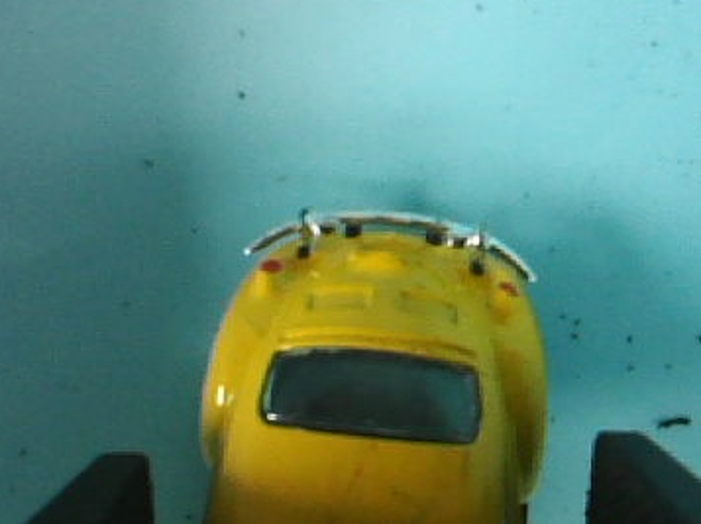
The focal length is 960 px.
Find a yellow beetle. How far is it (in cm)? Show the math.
Location: (376, 389)
Opposite edges: (213, 487), (525, 504)
Size in the image = sqrt((525 - 213)^2 + (504 - 487)^2) = 312 px
Real size ≈ 3.7 cm
Depth = focal length * real size / size in the image = 960 * 3.7 / 312 = 11.4 cm
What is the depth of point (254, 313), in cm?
11.9
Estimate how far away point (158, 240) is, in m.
0.153
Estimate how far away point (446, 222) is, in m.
0.149
